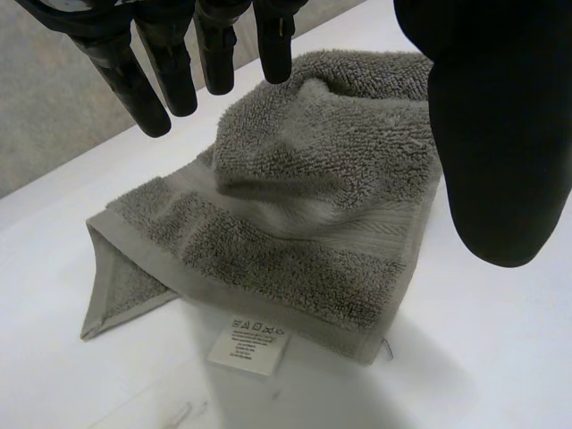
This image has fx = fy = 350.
The true width of the white label is 1.1 inches.
